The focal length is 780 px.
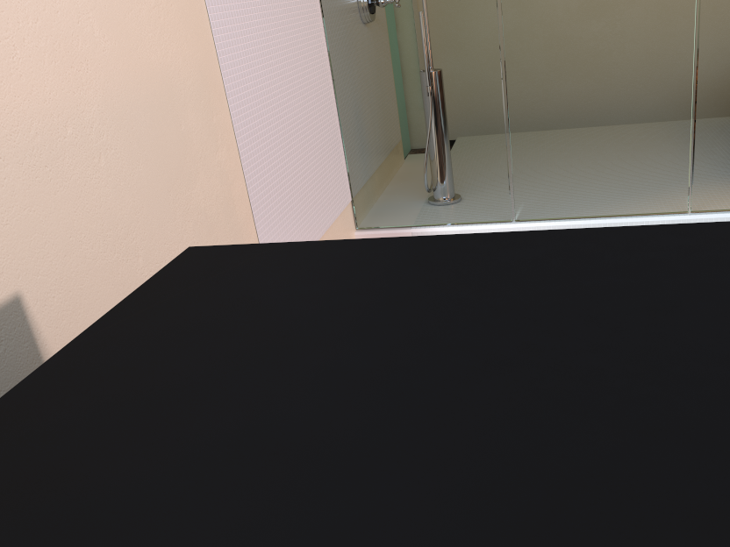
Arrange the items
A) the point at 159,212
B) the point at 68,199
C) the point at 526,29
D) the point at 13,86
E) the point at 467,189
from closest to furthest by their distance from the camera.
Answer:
the point at 13,86, the point at 68,199, the point at 159,212, the point at 526,29, the point at 467,189

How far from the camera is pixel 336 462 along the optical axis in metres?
0.59

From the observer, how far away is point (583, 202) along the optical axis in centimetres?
310

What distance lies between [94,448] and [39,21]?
98 cm

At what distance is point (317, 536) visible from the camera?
1.68 ft

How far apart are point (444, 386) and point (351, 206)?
266cm

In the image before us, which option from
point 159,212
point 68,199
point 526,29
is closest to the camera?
point 68,199

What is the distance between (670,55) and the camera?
281cm

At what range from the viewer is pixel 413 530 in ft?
1.66

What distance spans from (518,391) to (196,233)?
1.36 metres

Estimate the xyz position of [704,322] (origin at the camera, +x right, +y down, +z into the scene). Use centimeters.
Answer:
(32, 5, 73)

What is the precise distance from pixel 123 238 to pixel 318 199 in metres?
1.32

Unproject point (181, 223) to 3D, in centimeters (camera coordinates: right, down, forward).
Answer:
(-43, -11, 181)

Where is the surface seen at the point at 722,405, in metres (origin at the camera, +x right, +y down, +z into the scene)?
(0.28, 0.10, 0.59)

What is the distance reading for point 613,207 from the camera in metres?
3.08

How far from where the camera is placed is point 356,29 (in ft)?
9.88

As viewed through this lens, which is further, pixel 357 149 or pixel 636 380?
pixel 357 149

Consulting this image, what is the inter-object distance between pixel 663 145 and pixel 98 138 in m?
2.19

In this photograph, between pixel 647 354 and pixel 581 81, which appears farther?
pixel 581 81

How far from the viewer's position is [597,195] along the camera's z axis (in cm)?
307

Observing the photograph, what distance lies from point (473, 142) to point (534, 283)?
2.30 metres

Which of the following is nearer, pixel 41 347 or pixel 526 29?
pixel 41 347

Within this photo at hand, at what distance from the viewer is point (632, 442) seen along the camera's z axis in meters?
0.56
